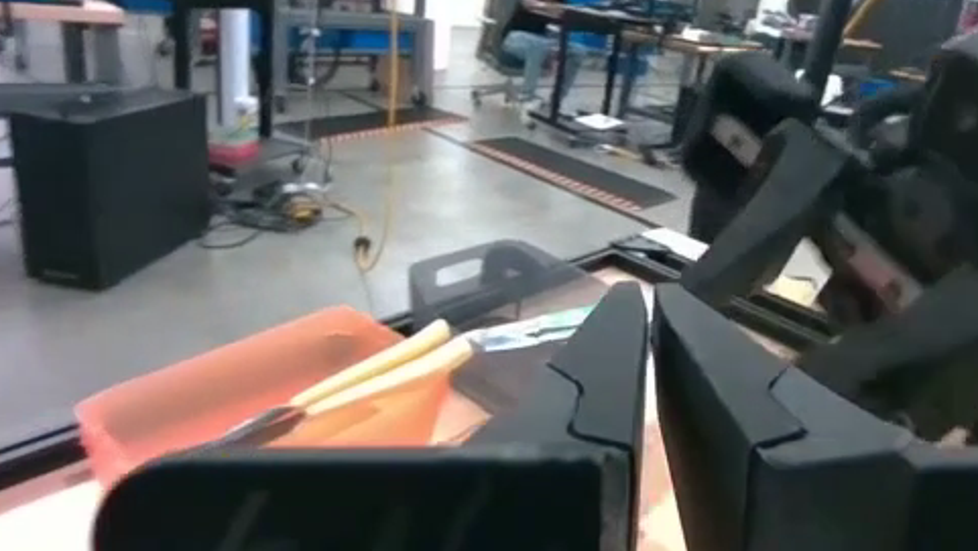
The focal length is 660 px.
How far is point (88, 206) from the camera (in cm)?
208.0
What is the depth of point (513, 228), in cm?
334.1
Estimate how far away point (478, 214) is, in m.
3.454
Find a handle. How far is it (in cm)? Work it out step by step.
Position in the image: (436, 332)
Opposite edges: (300, 406), (449, 327)
Size in pixels = √((449 - 300)² + (406 - 327)²) = 169 px
Real size ≈ 10.7 cm
Distance from the camera = focal length × real size / size in pixels = 660 × 10.7 / 169 = 41.8 cm
